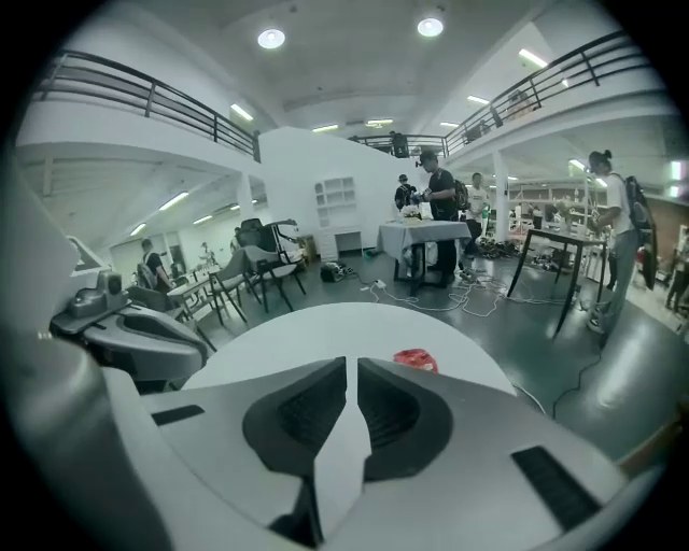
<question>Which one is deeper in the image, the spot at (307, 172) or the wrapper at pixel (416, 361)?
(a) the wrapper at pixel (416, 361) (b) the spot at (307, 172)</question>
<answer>b</answer>
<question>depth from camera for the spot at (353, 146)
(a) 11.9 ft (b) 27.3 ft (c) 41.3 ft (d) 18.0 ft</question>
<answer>a</answer>
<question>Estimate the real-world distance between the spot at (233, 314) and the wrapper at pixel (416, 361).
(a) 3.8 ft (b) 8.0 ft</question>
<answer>b</answer>
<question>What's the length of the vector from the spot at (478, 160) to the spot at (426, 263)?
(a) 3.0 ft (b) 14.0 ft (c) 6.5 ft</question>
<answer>b</answer>
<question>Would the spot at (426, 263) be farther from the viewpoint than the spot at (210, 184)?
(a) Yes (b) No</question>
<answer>b</answer>
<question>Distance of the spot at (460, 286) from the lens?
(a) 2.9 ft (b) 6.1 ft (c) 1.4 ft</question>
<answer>b</answer>
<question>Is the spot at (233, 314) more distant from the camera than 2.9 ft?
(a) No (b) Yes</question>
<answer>b</answer>
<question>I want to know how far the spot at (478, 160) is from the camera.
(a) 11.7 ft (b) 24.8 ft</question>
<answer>a</answer>
